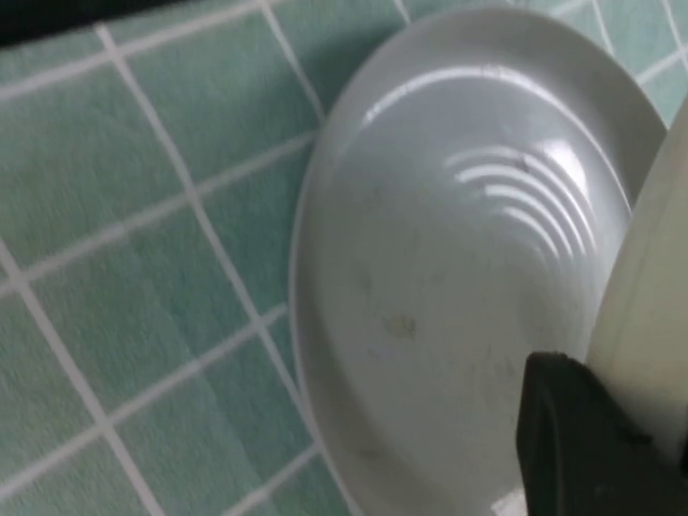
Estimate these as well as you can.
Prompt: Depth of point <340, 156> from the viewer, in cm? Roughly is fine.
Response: 22 centimeters.

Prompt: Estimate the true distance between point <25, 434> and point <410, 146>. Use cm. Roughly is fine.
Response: 15 centimeters.

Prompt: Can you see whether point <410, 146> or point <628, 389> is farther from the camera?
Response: Point <410, 146>.

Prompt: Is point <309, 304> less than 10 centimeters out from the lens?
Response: No.

